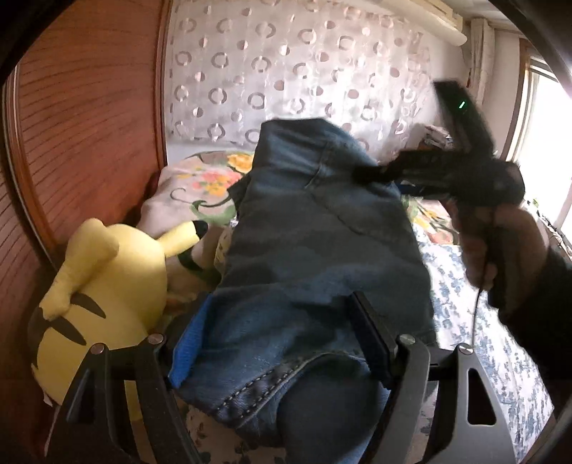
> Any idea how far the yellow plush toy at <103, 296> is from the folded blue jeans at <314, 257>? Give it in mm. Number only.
291
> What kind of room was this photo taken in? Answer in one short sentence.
It was taken in a bedroom.
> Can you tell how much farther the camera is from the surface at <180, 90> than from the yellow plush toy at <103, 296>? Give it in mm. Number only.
1042
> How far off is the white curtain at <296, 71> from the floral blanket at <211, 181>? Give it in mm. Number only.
1185
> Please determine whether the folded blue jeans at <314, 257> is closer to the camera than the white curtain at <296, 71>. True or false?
True
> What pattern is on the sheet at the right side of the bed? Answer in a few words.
Small blue flowers on white
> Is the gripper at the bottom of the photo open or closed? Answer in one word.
Open
